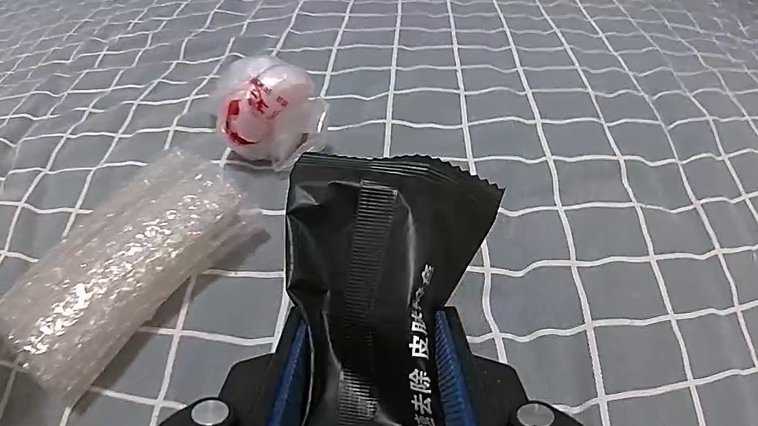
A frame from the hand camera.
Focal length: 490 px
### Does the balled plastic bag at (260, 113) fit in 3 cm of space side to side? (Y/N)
N

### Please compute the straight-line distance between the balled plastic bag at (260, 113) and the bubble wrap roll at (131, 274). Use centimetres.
10.6 cm

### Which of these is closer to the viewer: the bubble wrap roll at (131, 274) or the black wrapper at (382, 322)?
the black wrapper

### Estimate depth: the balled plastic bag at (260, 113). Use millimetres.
247 mm

